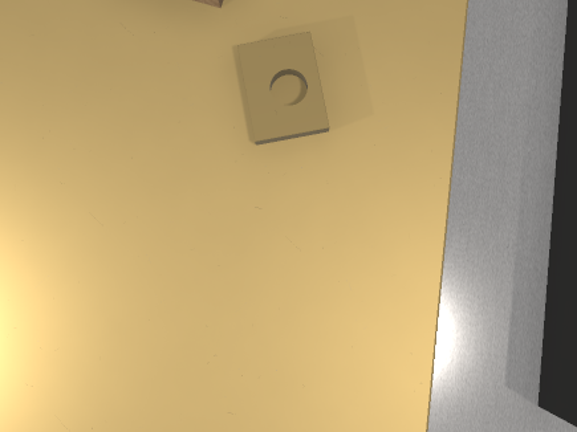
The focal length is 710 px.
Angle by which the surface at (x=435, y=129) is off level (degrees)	0
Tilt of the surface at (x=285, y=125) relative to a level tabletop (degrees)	0
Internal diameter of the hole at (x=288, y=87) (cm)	3.2
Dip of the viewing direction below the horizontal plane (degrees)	85
